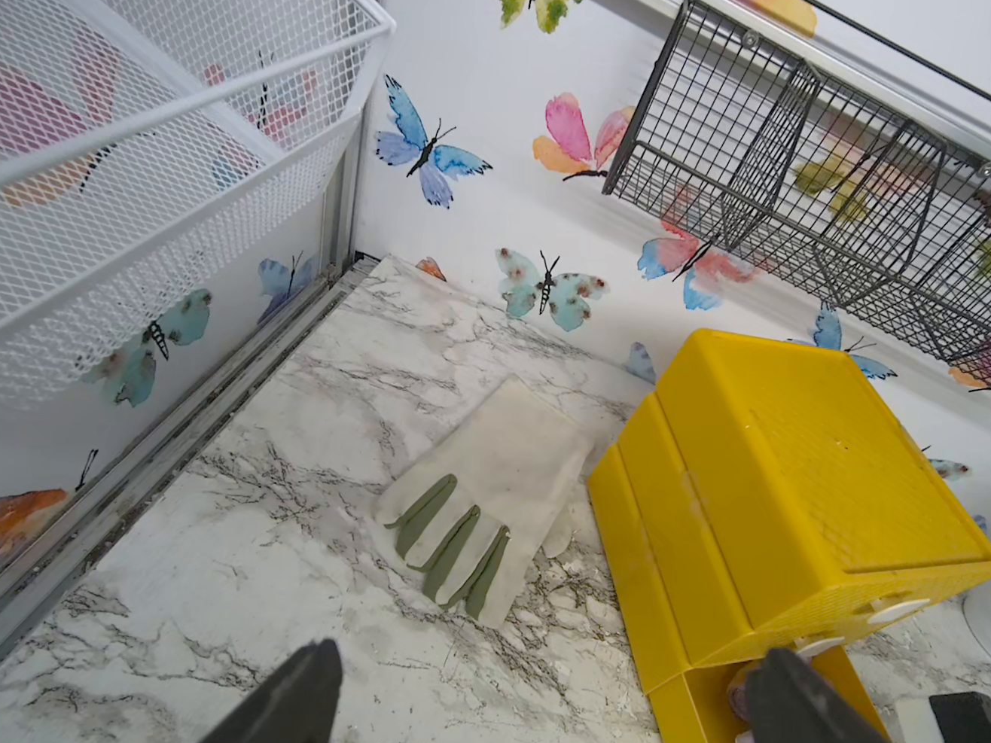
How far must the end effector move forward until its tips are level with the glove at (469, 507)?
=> 31.5 cm
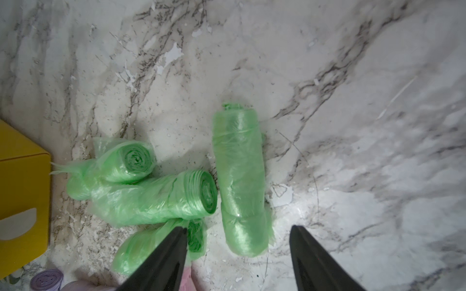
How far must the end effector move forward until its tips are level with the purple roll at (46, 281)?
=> 8.3 cm
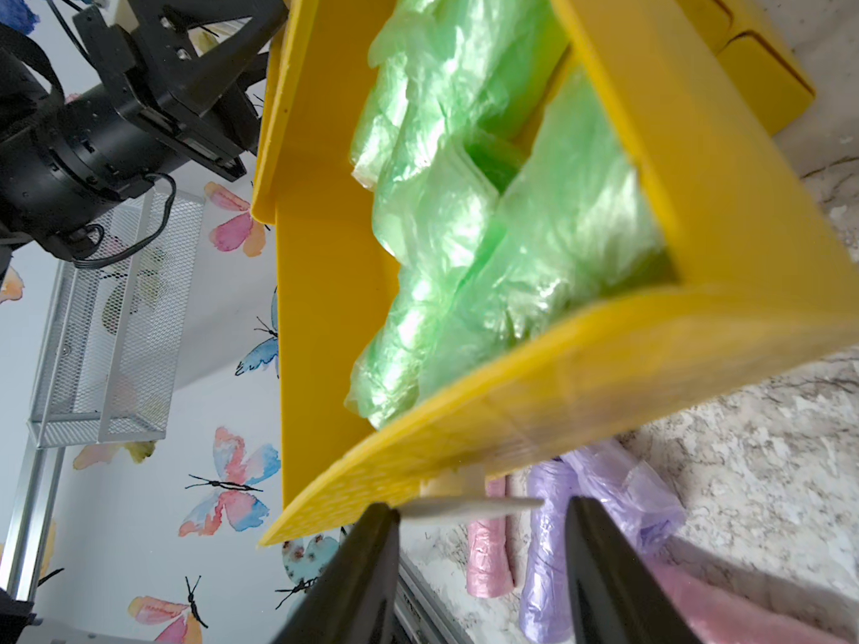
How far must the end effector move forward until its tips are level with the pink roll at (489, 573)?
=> 14.0 cm
